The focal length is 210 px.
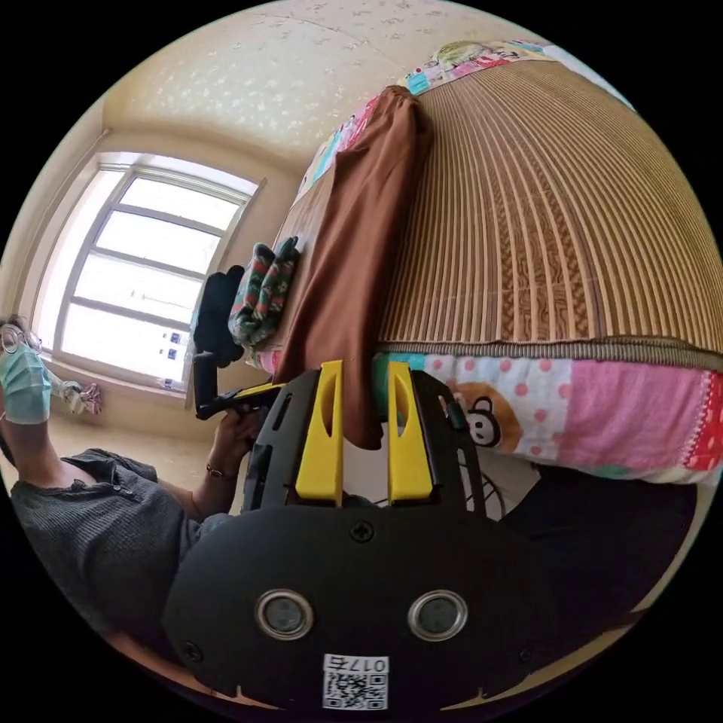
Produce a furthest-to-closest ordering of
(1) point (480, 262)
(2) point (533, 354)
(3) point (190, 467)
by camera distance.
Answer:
(3) point (190, 467) → (1) point (480, 262) → (2) point (533, 354)

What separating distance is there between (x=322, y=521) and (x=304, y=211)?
909mm

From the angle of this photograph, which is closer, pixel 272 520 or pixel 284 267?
pixel 272 520

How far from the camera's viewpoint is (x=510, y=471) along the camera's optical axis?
506mm

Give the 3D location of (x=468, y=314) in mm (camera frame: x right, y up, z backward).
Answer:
(80, 40, -140)

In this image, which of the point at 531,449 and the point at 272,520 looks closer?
the point at 272,520

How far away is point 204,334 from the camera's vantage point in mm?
588

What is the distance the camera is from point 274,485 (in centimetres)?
6.0

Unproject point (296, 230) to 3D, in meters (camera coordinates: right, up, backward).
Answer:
(-0.230, 0.505, -0.656)

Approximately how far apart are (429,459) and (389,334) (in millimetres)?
146

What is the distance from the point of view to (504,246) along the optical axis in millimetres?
120

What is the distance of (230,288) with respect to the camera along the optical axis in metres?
0.624

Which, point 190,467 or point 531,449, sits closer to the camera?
point 531,449

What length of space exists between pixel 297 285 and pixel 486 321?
0.434 meters

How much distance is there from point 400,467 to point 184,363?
1.580 metres

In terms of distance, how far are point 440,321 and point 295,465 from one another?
0.474 ft

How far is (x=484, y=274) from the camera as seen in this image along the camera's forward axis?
133 mm

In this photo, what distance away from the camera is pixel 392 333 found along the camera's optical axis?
193 millimetres

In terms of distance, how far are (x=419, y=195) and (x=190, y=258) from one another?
1715 mm

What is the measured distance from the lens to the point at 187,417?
1.096m

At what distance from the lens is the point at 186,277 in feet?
3.701

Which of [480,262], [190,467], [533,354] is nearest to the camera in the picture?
[533,354]

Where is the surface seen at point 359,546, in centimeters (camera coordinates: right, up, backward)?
(0.0, -4.3, -4.0)
